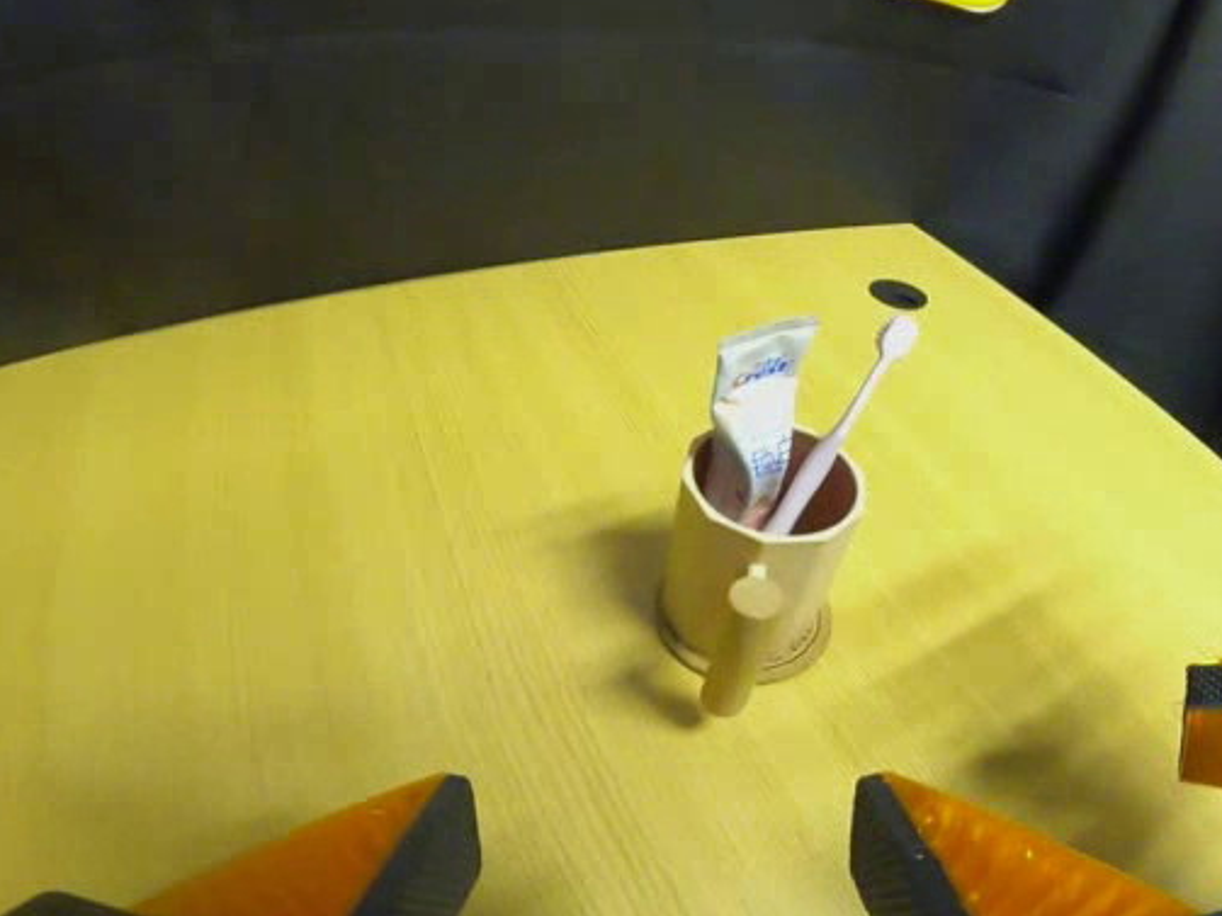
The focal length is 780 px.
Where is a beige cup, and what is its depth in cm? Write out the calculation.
Position in the image: (715, 545)
Edges: (671, 543), (833, 573)
Size in the image = sqrt((833 - 671)^2 + (573 - 543)^2) = 165 px
Actual size ≈ 7.1 cm
Distance from the camera = focal length * actual size / size in the image = 780 * 7.1 / 165 = 33.6 cm
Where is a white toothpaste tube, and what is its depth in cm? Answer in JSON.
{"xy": [768, 351], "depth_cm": 30.4}
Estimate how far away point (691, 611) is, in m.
0.350
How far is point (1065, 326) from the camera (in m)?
0.885
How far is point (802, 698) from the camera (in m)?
0.355
